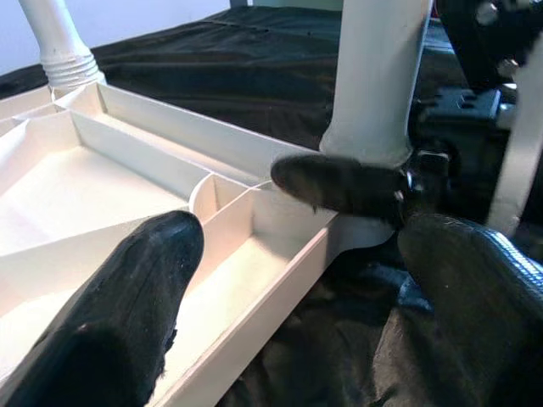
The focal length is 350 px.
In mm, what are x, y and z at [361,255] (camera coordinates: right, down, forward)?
(46, 28, 185)

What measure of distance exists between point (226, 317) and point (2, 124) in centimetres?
24.7

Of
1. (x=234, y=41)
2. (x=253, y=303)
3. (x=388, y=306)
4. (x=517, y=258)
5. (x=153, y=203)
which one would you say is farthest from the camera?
(x=234, y=41)

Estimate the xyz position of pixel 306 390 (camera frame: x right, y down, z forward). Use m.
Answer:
(0.012, 0.074, 0.137)

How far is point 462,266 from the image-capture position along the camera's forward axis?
0.074 metres

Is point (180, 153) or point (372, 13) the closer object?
point (372, 13)

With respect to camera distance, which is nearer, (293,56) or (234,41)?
(293,56)

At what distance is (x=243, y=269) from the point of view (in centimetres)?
17.8

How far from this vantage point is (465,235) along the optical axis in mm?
75

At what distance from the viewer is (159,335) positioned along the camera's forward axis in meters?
0.073

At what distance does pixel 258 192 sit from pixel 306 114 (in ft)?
0.484

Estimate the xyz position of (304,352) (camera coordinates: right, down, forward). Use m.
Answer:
(0.012, 0.064, 0.149)

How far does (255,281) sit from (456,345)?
106mm

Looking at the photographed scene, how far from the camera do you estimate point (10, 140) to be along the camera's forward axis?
0.250 meters

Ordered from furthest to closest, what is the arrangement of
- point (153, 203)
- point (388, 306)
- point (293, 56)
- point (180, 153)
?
point (293, 56) → point (180, 153) → point (153, 203) → point (388, 306)

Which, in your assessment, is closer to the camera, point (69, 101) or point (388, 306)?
point (388, 306)

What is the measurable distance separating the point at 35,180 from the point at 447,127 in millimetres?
262

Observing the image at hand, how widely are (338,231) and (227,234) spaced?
5.7cm

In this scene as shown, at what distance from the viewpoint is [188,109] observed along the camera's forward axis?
0.337 meters

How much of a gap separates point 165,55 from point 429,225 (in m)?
0.479

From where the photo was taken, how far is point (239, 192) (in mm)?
197

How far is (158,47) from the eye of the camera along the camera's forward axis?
52.2 centimetres

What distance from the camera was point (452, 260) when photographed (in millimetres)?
77
